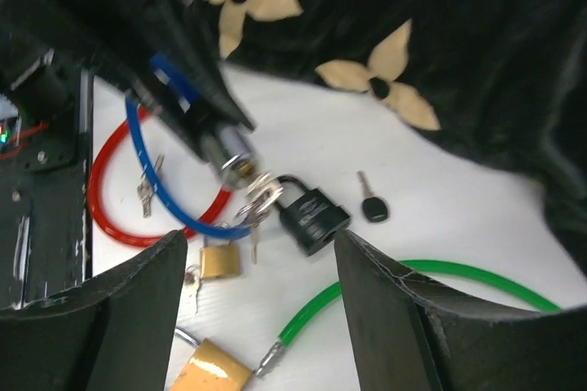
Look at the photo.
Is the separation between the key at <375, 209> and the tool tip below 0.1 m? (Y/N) N
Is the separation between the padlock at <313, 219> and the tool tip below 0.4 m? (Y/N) Y
